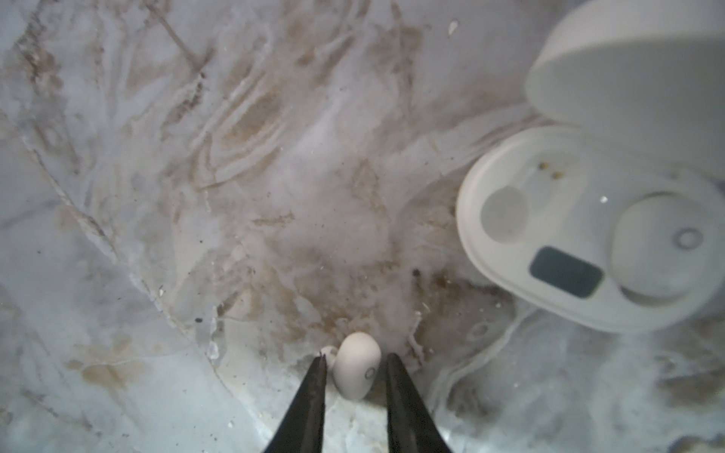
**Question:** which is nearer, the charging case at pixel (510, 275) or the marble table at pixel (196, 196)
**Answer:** The charging case

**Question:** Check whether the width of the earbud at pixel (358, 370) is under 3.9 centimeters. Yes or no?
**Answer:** Yes

